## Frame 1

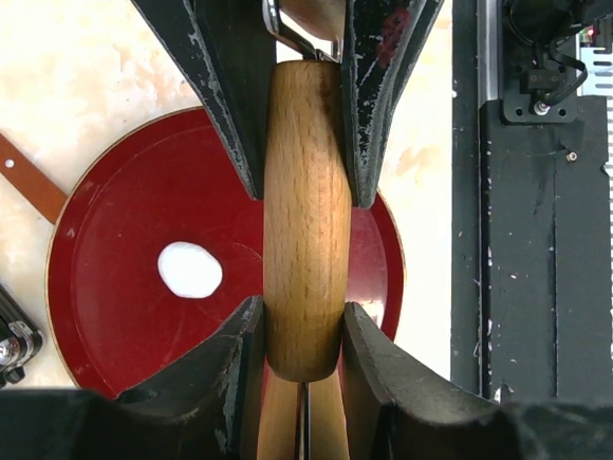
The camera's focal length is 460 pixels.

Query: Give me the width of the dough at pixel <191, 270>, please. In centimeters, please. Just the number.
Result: 5.4
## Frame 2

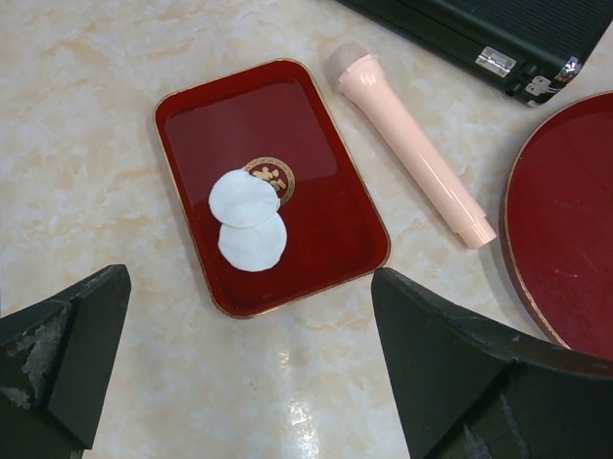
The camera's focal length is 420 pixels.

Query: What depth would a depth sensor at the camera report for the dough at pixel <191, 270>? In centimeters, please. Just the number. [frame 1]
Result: 37.5
